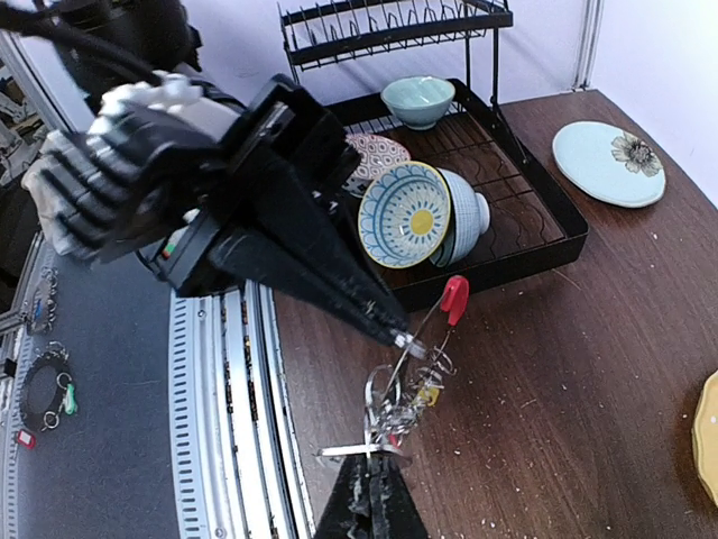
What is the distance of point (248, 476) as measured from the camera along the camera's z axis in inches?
13.65

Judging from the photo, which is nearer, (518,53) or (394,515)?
(394,515)

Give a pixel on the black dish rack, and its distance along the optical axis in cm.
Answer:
[527, 225], 45.3 cm

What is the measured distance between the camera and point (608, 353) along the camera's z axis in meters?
0.357

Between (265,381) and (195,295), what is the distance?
282 millimetres

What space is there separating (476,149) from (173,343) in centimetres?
52.0

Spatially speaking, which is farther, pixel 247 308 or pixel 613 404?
pixel 247 308

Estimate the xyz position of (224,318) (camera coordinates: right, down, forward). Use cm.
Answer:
(-18.0, 6.7, 46.8)

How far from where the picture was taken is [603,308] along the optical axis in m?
0.387

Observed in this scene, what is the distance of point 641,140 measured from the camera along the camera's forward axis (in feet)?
1.644

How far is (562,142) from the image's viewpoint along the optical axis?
527mm

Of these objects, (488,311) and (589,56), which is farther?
(589,56)

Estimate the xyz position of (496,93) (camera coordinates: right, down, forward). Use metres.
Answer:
(0.190, -0.247, 0.486)

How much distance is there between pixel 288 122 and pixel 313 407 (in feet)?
1.035

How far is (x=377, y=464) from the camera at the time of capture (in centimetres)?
8.6

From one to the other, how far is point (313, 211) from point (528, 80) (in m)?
0.741

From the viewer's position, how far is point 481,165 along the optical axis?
0.533 m

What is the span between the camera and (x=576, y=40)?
0.609 metres
